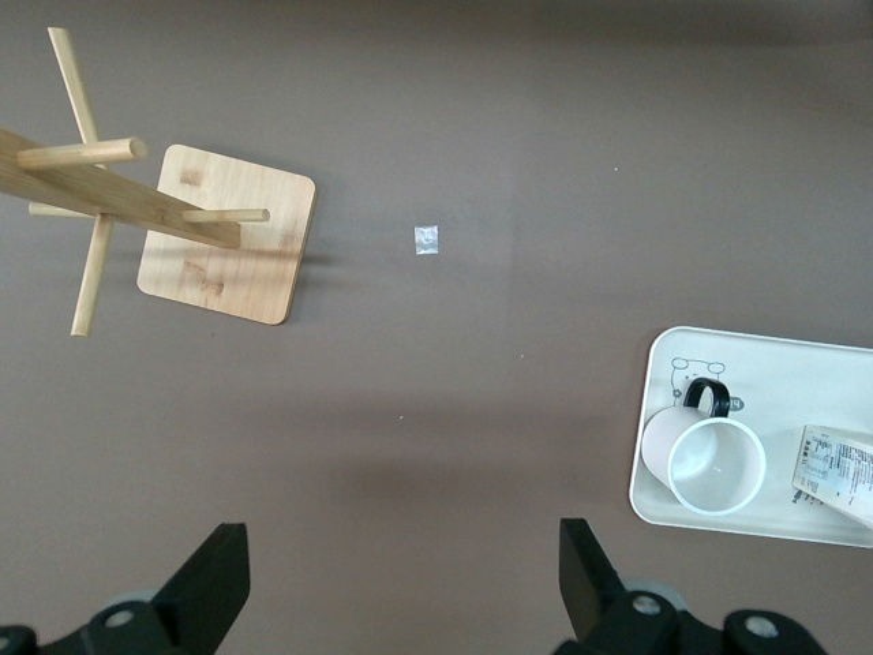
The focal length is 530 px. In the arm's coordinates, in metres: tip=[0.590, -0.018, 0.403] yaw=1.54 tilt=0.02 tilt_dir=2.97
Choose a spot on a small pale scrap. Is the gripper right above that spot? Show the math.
Small pale scrap: at (426, 232)
Where the gripper would land: (431, 363)
Offset right in the image ≈ -0.002 m
Offset up in the image ≈ 0.141 m
Image right, in the arm's axes = (cos(yaw), sin(yaw)) = (cos(1.54), sin(1.54)) = (0.031, 1.000)
Image up, in the arm's axes = (-sin(yaw), cos(yaw)) = (-1.000, 0.031)
Move = offset right × image right + offset up × image up = -0.002 × (0.031, 1.000) + 0.141 × (-1.000, 0.031) = (-0.141, 0.002) m
Goal = tip + move = (0.590, -0.018) + (-0.141, 0.002) = (0.449, -0.016) m
Distance to move = √((-0.141)² + 0.002²) = 0.141 m
Lined up (within 0.02 m)? 0.141 ≥ 0.02, so no
